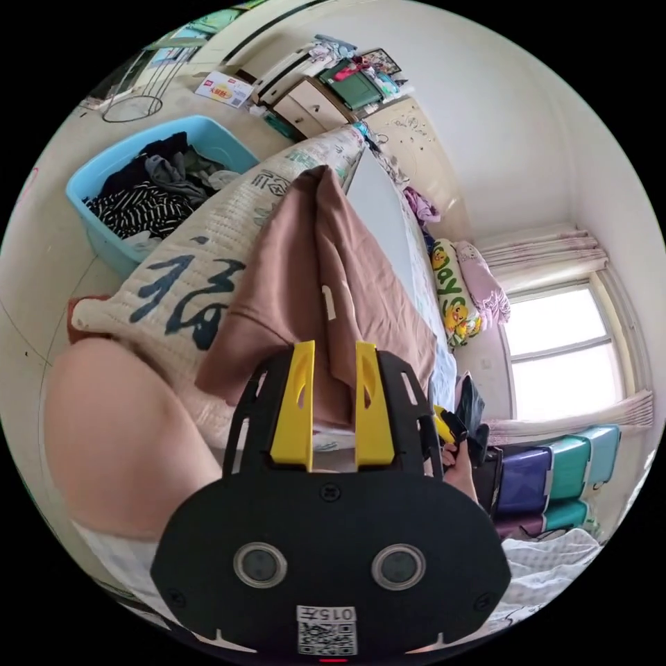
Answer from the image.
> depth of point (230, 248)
In camera coordinates, point (230, 248) has a depth of 154 mm.
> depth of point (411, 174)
In camera coordinates, point (411, 174) has a depth of 1318 mm.
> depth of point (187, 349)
In camera coordinates, point (187, 349) has a depth of 114 mm.
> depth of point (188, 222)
In camera coordinates, point (188, 222) has a depth of 142 mm.
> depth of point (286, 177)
In camera coordinates, point (286, 177) has a depth of 244 mm.
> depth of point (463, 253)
In camera coordinates, point (463, 253) has a depth of 1348 mm.
